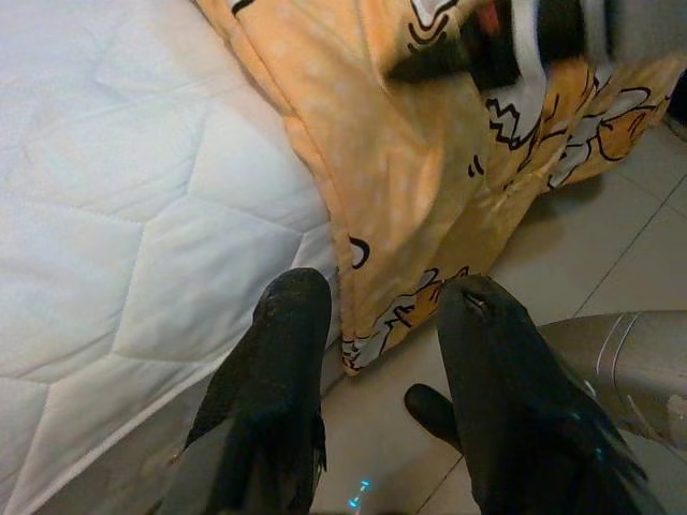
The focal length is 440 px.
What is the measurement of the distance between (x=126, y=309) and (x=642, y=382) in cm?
36.0

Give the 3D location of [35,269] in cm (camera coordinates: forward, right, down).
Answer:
(26.6, -18.8, 0.4)

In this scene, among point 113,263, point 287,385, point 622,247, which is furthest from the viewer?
point 622,247

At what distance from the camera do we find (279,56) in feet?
1.01

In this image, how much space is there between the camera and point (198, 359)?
31.3 cm

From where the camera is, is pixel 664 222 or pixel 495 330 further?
pixel 664 222

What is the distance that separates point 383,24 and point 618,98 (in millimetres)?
552

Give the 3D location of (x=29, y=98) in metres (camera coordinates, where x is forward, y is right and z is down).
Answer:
(0.315, -0.227, -0.119)

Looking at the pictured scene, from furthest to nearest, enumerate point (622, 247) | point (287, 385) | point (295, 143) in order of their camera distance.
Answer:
point (622, 247) > point (295, 143) > point (287, 385)

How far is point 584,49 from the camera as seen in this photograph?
22.7cm

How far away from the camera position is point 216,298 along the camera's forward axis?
0.31 meters

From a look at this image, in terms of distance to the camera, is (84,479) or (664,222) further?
(664,222)

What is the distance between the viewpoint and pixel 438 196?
424 millimetres

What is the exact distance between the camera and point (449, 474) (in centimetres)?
79.8

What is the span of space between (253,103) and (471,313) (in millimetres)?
301

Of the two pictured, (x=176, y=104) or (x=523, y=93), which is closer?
(x=176, y=104)

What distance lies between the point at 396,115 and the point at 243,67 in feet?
0.42

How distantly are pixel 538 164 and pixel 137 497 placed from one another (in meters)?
0.61

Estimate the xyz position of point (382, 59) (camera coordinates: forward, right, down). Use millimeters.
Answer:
(341, 31, -160)

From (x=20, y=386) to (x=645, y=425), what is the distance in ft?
1.39

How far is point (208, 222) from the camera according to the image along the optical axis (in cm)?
30.2

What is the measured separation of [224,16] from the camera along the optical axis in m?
0.32

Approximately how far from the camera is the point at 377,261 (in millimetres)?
400
